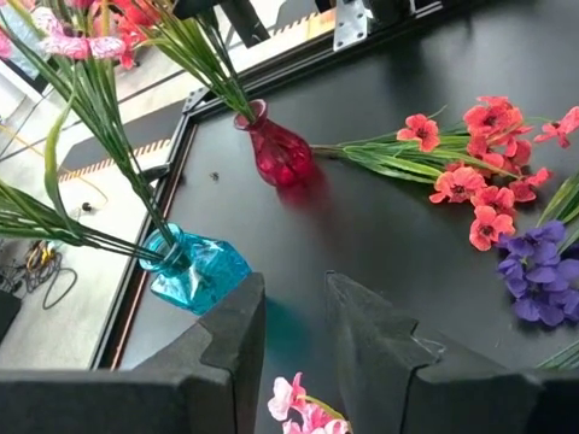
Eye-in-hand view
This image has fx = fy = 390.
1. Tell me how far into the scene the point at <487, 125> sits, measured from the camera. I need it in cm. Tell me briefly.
Somewhere near 33.4 cm.
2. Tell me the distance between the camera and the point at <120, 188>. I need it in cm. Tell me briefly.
Approximately 256.1 cm.
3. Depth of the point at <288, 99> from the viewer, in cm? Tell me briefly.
The camera is 59.5 cm from the point at <288, 99>.
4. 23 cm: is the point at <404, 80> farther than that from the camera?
Yes
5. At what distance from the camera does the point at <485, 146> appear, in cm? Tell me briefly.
34.0 cm from the camera.
